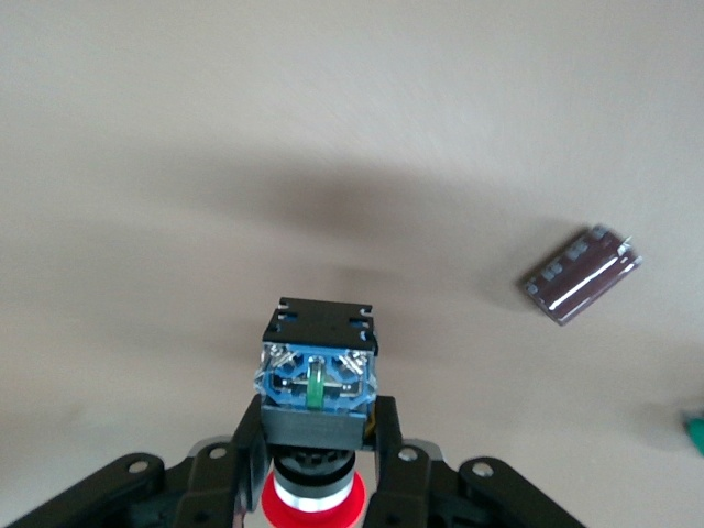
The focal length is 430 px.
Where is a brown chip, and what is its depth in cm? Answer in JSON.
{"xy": [580, 273], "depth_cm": 21.9}
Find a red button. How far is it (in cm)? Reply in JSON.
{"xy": [317, 380], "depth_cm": 13.2}
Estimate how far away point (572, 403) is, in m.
0.26
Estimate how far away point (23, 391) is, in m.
0.27
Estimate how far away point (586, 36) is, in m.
0.21
